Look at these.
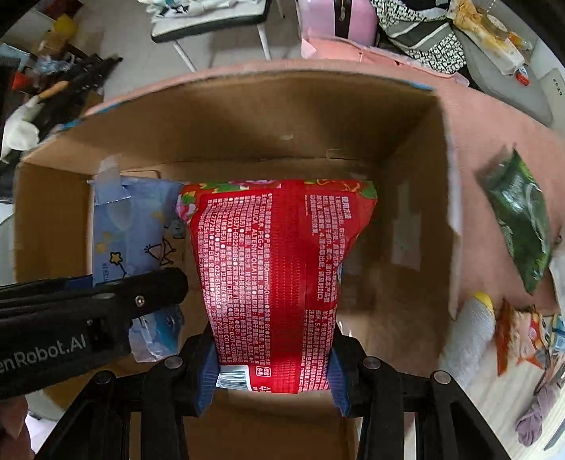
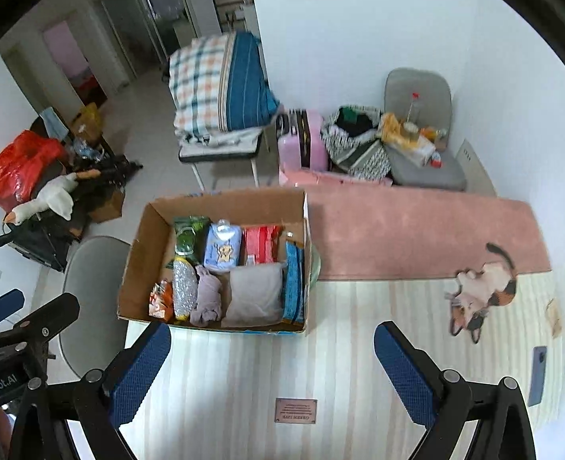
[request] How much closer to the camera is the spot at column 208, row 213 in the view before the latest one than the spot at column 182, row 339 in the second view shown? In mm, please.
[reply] 336 millimetres
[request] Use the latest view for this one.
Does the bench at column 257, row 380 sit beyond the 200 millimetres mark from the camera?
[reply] Yes
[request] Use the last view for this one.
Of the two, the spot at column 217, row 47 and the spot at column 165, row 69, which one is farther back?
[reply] The spot at column 165, row 69
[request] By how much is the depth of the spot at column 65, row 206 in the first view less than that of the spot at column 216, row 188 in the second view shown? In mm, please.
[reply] 1385 millimetres
